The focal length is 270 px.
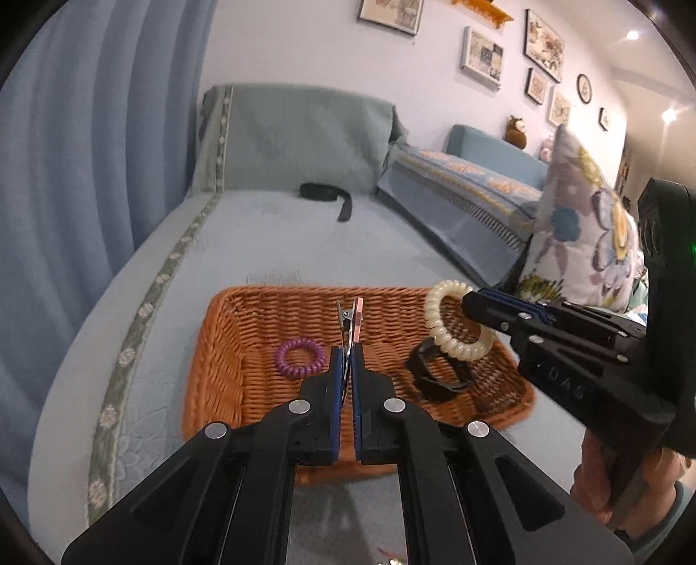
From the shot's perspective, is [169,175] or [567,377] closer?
[567,377]

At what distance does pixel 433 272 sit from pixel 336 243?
21.1 centimetres

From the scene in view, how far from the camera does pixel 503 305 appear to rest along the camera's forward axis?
140 mm

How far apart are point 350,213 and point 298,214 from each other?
157 millimetres

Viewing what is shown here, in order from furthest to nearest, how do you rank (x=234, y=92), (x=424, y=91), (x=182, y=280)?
(x=424, y=91) > (x=234, y=92) > (x=182, y=280)

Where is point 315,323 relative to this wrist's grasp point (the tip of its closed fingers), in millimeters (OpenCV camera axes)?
(-35, 4, 154)

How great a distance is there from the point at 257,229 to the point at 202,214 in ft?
0.715

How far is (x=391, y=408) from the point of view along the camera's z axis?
77 millimetres

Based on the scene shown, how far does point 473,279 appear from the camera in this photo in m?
0.552

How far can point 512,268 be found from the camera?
47.5 cm

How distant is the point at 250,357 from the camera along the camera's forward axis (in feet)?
0.835

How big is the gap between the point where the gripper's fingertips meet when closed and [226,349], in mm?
146

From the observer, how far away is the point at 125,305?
0.297 m

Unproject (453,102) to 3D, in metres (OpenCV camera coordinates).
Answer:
(0.565, -0.985, 1.094)

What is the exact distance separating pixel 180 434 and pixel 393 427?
0.210m

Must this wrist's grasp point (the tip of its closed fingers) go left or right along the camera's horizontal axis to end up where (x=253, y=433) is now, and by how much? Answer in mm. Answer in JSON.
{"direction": "left", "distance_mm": 28}

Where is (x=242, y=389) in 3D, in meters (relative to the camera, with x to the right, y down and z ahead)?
(-0.097, 0.094, 0.220)

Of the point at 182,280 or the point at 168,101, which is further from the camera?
the point at 168,101

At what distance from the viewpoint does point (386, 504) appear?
0.158 metres

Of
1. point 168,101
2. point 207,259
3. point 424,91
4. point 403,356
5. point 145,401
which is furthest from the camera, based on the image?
point 424,91

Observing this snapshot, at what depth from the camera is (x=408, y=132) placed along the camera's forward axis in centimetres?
114.2

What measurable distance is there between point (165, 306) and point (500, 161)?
5.246ft

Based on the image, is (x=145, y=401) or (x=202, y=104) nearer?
(x=145, y=401)

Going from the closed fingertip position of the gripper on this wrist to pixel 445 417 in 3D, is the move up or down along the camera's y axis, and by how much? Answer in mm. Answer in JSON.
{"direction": "down", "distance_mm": 91}

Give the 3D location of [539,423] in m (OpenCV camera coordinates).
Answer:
(0.232, 0.166, 0.230)

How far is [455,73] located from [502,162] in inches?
22.33

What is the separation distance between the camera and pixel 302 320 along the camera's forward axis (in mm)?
281
